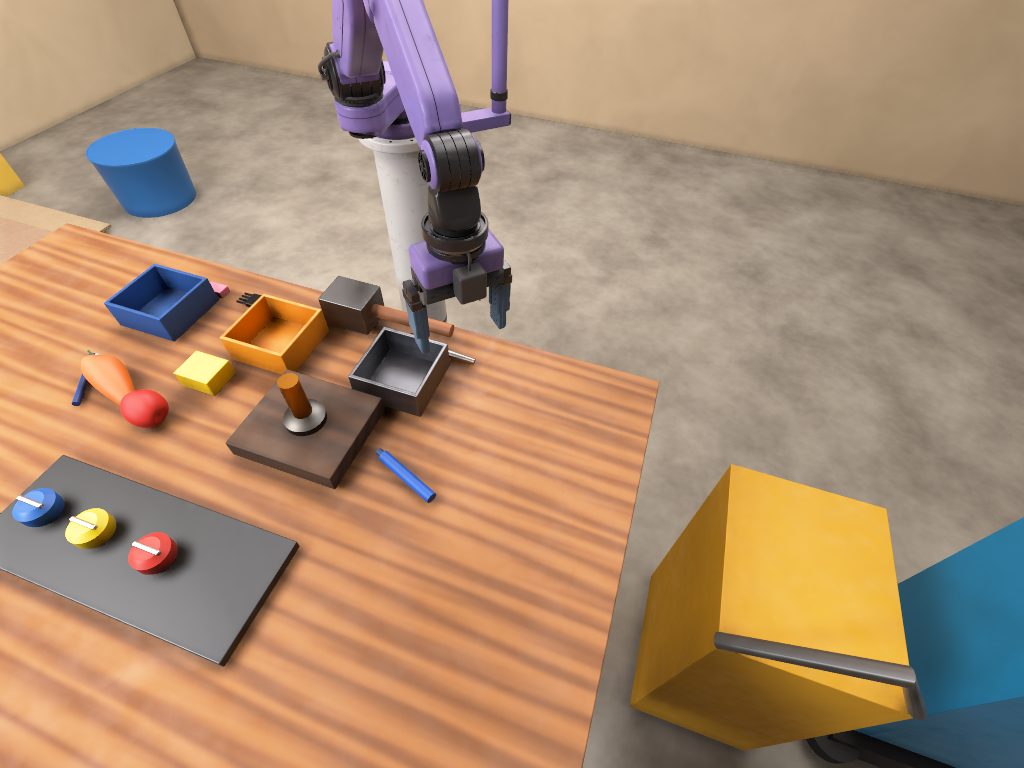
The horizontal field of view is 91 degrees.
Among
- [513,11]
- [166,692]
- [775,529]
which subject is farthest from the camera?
[513,11]

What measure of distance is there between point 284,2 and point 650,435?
140.92 inches

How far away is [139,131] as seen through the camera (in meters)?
2.425

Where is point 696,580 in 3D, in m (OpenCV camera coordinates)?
(0.348, 0.371, 0.958)

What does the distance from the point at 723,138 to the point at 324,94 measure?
2577mm

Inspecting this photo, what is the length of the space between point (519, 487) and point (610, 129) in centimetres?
308.1

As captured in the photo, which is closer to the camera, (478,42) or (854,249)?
(854,249)

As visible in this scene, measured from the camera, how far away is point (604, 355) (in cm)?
196.0

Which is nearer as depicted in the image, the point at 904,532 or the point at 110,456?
the point at 110,456

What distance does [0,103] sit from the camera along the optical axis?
8.959ft

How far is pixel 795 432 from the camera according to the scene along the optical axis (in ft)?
5.765

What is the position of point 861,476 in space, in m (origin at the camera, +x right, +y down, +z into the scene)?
(1.139, 0.302, 1.654)

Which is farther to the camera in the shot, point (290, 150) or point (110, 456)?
point (290, 150)

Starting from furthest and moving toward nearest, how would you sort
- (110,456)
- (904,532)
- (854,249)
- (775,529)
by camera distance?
1. (854,249)
2. (904,532)
3. (775,529)
4. (110,456)

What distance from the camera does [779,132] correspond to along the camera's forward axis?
2876mm

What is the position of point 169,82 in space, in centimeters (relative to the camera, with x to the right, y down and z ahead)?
(-231.7, -204.0, 343.3)

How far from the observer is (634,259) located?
2350 millimetres

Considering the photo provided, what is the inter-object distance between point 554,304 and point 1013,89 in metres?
2.484

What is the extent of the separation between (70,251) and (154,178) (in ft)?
5.625

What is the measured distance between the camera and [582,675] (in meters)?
0.543

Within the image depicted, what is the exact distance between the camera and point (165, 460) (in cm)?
69.1

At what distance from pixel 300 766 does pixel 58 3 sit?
417.2 centimetres

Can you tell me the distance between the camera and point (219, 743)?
496mm
